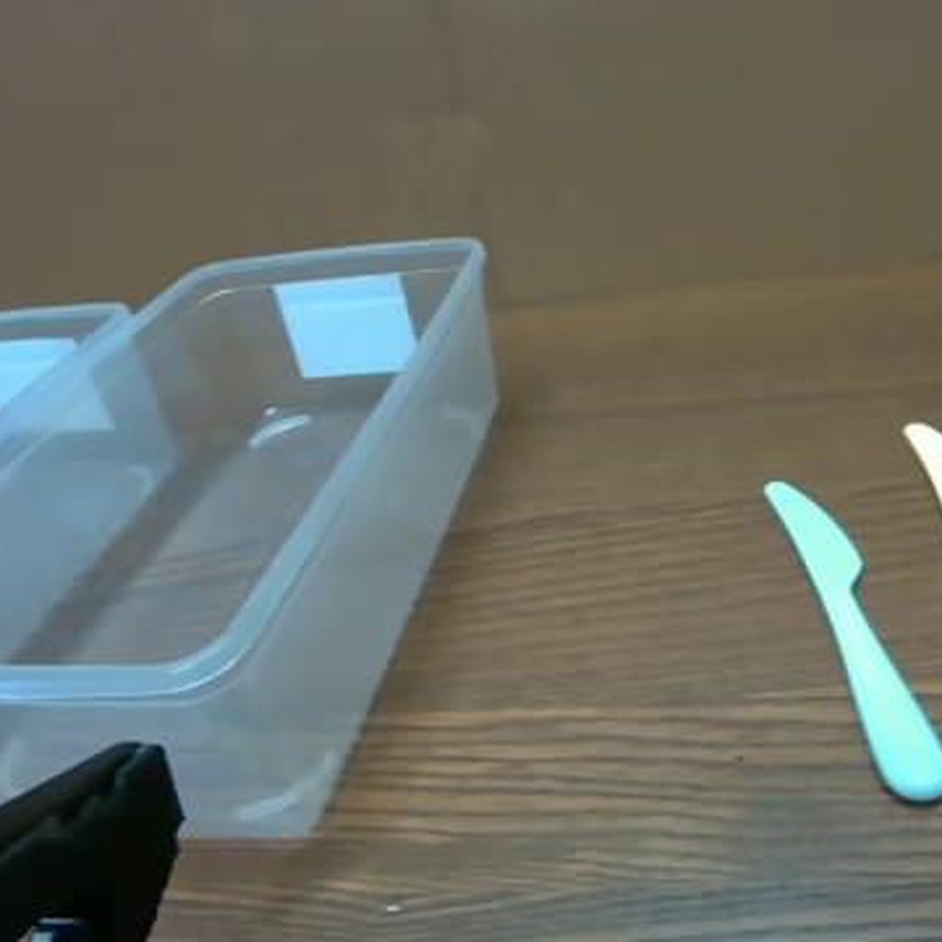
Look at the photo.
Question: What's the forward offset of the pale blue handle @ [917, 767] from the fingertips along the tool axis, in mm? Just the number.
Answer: 134

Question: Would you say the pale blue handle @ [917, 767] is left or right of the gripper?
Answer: right

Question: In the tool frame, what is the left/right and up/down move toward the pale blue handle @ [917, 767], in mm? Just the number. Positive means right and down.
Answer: (110, 127)

